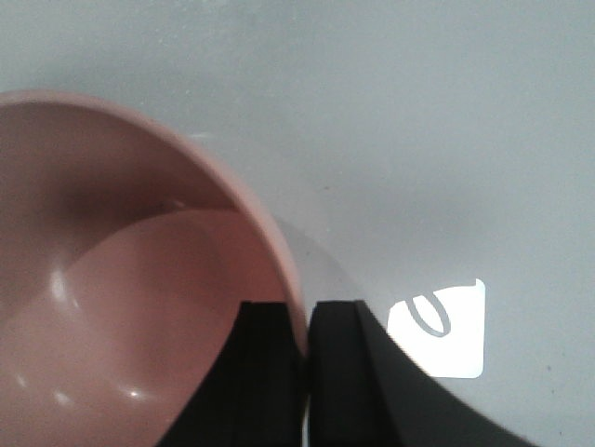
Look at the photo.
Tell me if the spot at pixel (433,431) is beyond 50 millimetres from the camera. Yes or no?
Yes.
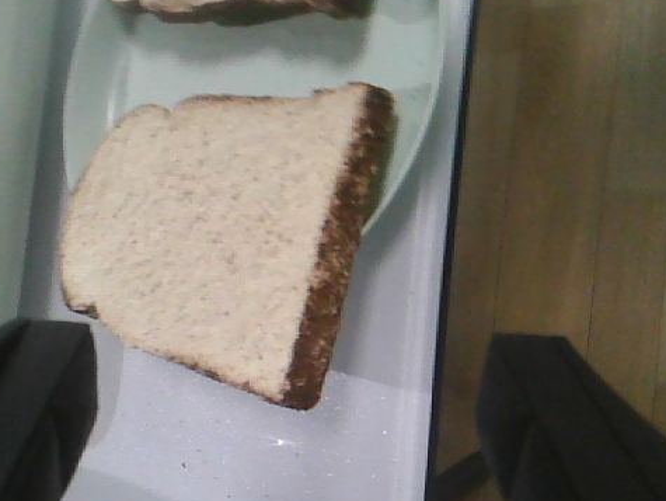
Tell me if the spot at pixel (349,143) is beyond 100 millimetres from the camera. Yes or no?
Yes.
